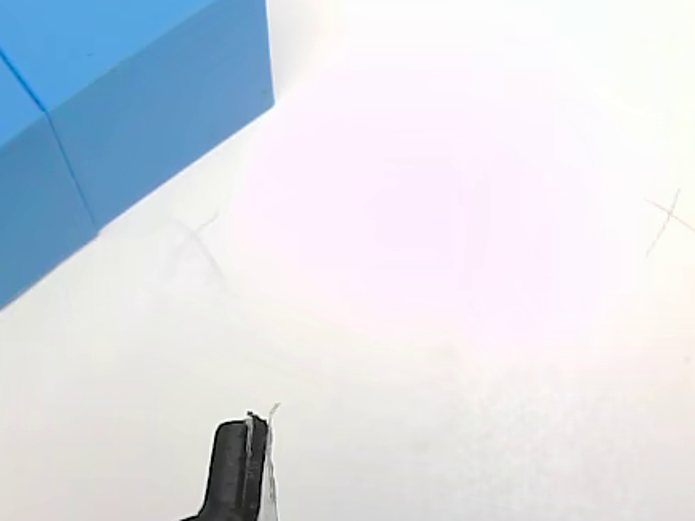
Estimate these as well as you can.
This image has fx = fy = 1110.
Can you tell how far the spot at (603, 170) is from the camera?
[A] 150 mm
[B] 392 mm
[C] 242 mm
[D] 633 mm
C

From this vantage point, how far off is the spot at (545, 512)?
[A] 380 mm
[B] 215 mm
B

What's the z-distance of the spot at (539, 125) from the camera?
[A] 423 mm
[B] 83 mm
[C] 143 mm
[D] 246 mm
D

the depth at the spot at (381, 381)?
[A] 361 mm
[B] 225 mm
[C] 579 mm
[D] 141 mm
B

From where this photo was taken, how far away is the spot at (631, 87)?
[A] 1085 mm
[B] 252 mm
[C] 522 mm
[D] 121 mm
B

